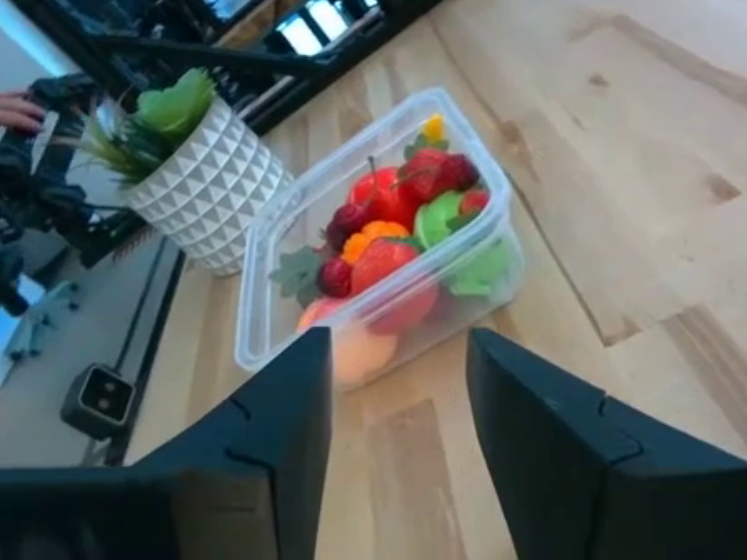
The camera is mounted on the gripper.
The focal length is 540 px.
the produce at (x=391, y=252) offset from the fingertips along pointing direction:
0.159 m
